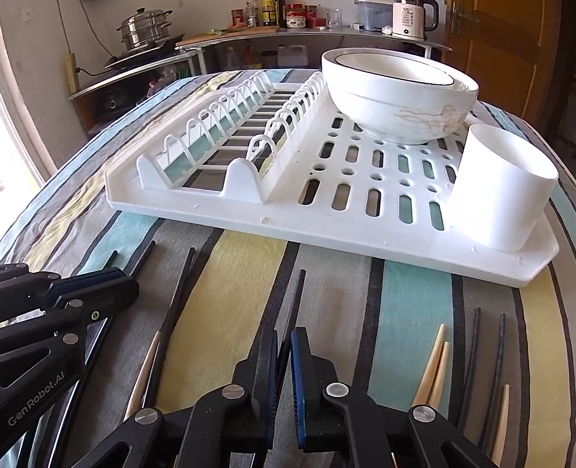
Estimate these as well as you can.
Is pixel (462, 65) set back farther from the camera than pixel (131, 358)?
Yes.
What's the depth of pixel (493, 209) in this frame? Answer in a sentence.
Pixel (493, 209) sits 13 centimeters from the camera.
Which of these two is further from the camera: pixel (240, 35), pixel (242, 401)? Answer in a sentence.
Of pixel (240, 35) and pixel (242, 401), the camera is farther from pixel (240, 35).
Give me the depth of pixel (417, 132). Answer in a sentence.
From where the picture was taken, pixel (417, 132) is about 21 centimeters away.
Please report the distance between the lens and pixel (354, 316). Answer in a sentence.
Pixel (354, 316) has a depth from the camera of 14 centimeters.
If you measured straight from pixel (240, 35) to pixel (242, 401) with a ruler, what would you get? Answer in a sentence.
The real-world distance between pixel (240, 35) and pixel (242, 401) is approximately 126 centimeters.
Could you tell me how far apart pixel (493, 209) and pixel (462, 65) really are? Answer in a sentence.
Pixel (493, 209) and pixel (462, 65) sit about 144 centimeters from each other.
